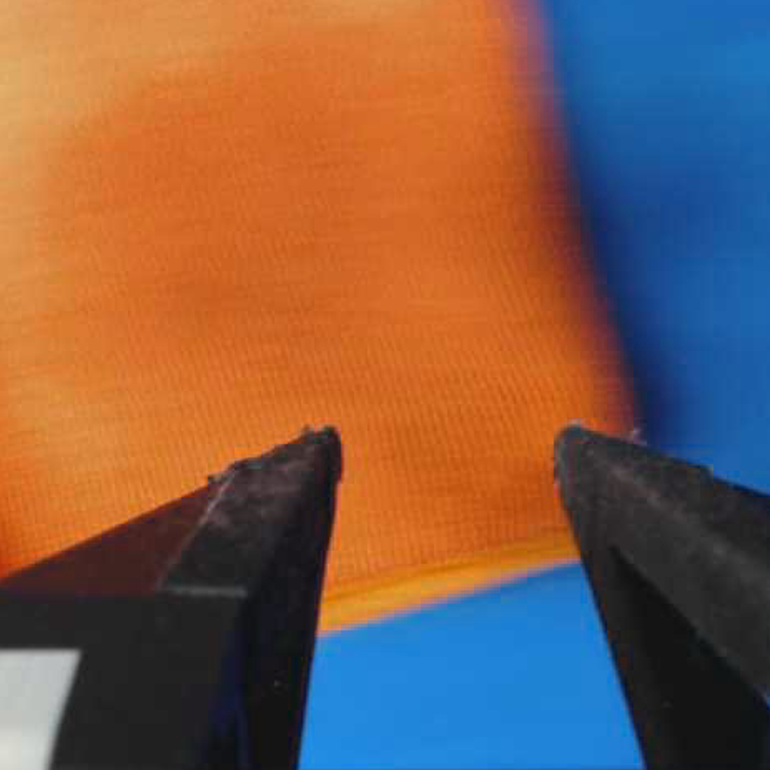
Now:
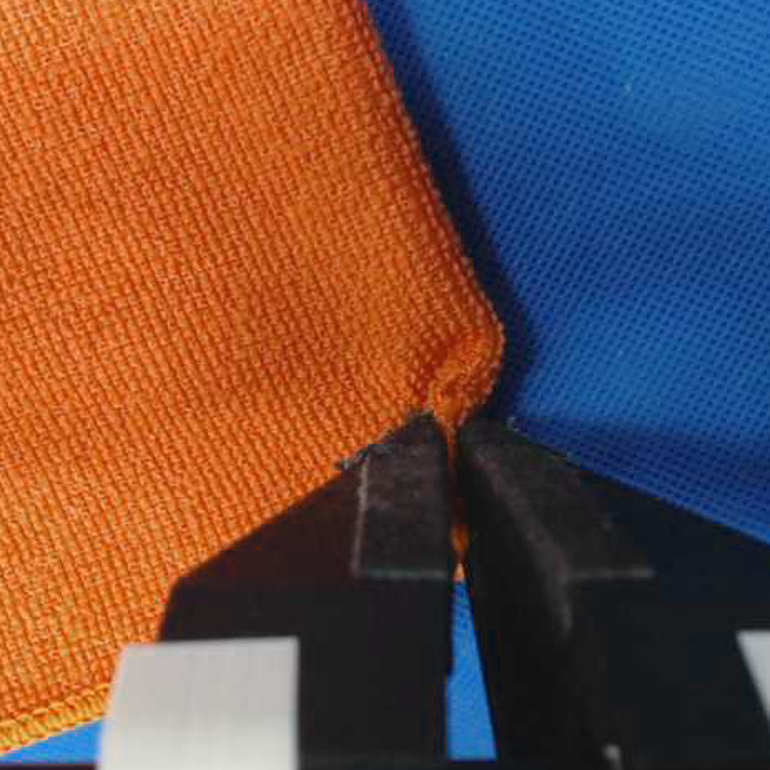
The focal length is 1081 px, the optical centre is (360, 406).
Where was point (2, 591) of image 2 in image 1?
hidden
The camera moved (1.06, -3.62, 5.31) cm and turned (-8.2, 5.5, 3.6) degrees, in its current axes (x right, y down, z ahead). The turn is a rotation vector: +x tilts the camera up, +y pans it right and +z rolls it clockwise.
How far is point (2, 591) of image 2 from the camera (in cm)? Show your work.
Match in image 1: hidden, so can't triangulate
Depth by eye ≈ 17.1 cm
